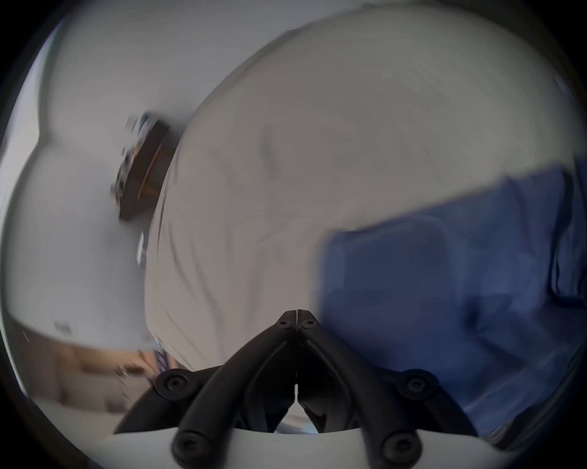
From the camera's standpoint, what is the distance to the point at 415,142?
0.349 feet

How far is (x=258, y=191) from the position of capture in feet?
0.680

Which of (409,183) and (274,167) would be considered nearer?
(409,183)

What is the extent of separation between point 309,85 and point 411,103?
0.170m

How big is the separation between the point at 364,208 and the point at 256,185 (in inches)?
5.50

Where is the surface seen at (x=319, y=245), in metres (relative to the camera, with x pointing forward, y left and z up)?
(0.147, -0.022, -0.009)

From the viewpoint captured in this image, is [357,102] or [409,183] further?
[357,102]

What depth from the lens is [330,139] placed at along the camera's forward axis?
0.160 m

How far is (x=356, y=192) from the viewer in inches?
5.26

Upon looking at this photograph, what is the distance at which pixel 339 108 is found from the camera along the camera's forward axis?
163mm

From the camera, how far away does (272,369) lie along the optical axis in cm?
6.1

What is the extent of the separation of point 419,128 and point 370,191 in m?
0.078

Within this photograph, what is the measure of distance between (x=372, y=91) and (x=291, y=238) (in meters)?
0.193

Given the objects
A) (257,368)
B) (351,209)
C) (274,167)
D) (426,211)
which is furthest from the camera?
(274,167)

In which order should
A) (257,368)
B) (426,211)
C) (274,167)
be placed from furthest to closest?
(274,167) > (426,211) > (257,368)

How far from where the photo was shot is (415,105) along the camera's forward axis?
0.108 meters

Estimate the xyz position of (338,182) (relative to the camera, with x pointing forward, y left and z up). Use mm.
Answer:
(145, -39, 47)

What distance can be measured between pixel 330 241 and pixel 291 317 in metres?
0.071

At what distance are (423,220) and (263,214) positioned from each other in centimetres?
15.6

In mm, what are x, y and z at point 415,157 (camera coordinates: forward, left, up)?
(106, -95, 61)

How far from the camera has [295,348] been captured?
0.079 m

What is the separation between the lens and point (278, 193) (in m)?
0.187

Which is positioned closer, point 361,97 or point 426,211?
point 426,211
